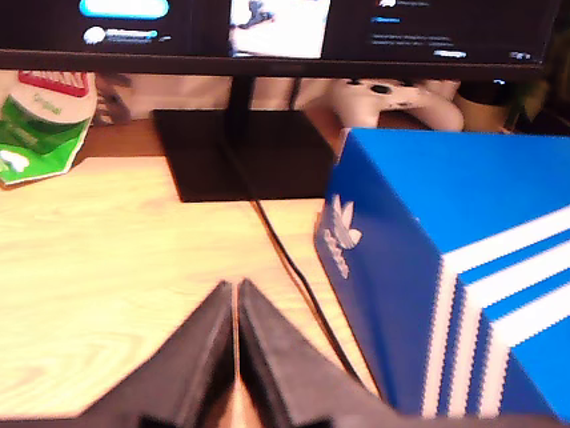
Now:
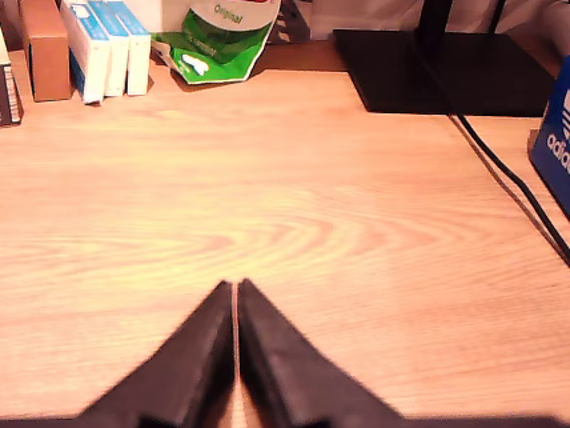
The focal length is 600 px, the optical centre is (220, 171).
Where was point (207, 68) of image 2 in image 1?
[26, 163]
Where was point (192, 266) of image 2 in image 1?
[4, 405]
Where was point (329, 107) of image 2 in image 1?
[146, 200]
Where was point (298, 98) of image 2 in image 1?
[117, 190]
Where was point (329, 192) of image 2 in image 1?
[141, 300]
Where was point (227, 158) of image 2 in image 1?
[44, 269]
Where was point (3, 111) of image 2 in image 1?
out of view
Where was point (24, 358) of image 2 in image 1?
out of view
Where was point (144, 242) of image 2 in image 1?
out of view
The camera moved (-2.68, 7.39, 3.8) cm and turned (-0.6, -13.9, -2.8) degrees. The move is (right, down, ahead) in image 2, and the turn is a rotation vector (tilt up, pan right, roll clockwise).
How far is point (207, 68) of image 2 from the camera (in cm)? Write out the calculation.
In image 1: (26, 163)
Lens distortion: small
Without the rotation = (26, 163) rotated by (0.6, 13.9, 2.8) degrees = (179, 152)
Shift in y = 152 − 68 = 84 px
Pixels from centre = 152 − 171 = -19 px
Depth = (focal length × move down − pixels from centre × move ahead) ÷ shift = (600 × 7.39 − (-19) × 3.8) ÷ 84 = (4434 − (-72.2)) ÷ 84 = 4506.2 ÷ 84 = 53.6 cm
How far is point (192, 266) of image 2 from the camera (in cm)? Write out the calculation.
In image 1: (4, 405)
Lens distortion: small
Without the rotation = (4, 405) rotated by (0.6, 13.9, 2.8) degrees = (148, 378)
Shift in y = 378 − 266 = 112 px
Pixels from centre = 378 − 171 = 207 px
Depth = (focal length × move down − pixels from centre × move ahead) ÷ shift = (600 × 7.39 − 207 × 3.8) ÷ 112 = (4434 − 786.6) ÷ 112 = 3647.4 ÷ 112 = 32.6 cm
